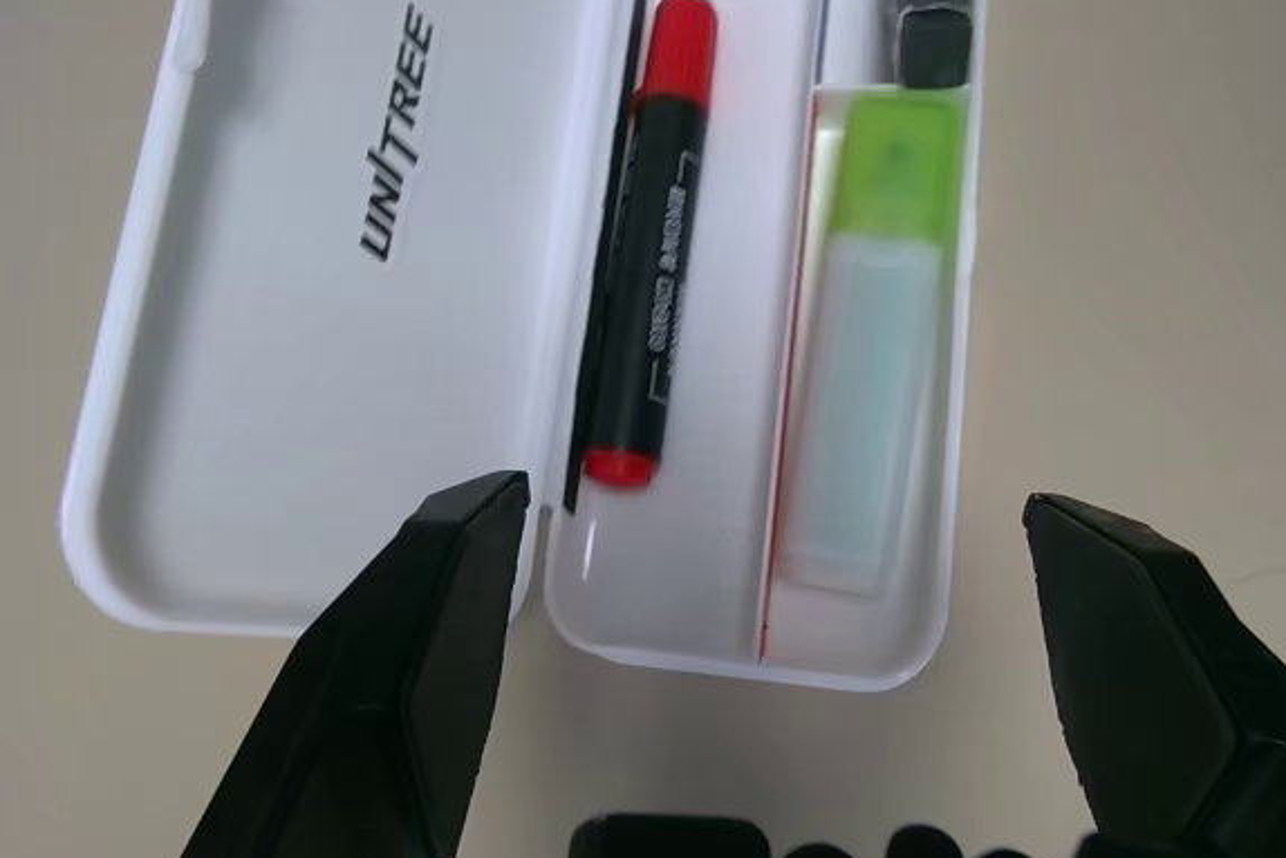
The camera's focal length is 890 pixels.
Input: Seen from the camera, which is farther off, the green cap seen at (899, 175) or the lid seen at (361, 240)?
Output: green cap
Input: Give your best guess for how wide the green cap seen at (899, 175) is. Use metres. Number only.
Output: 0.027
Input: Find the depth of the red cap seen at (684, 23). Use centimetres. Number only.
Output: 21.7
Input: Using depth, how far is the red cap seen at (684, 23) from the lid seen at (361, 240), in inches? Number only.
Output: 4.0
